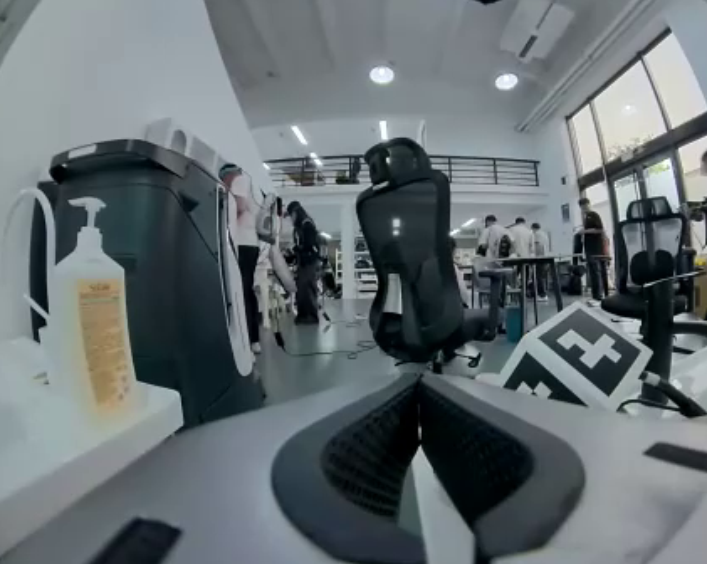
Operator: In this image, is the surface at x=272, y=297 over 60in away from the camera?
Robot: Yes
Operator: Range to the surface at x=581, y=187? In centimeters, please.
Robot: 378cm
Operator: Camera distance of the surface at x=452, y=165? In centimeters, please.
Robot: 551cm
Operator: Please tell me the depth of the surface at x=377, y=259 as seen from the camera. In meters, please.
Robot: 1.12m
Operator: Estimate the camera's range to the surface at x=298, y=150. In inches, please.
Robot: 251in
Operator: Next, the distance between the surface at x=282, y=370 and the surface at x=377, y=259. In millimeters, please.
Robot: 1238mm
